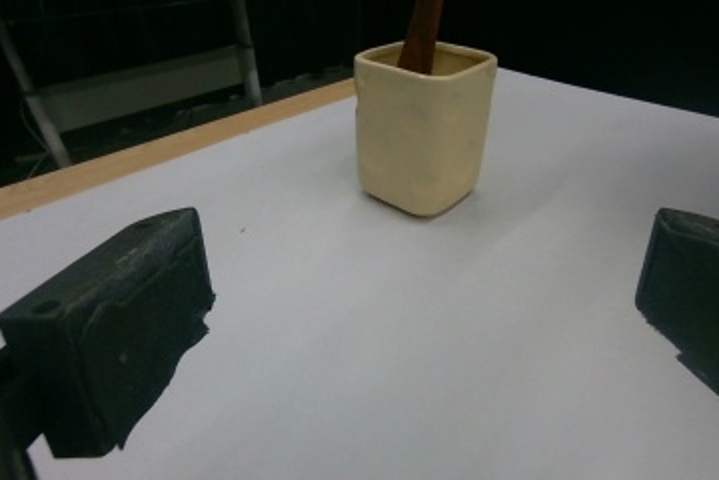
Any idea how wide the cup is? Give it in cm. -> Roughly 9.7 cm
What's the z-distance of the cup from the camera? Give it in cm. -> Roughly 28.7 cm
Range to the handle? Give it in cm. -> Roughly 30.7 cm
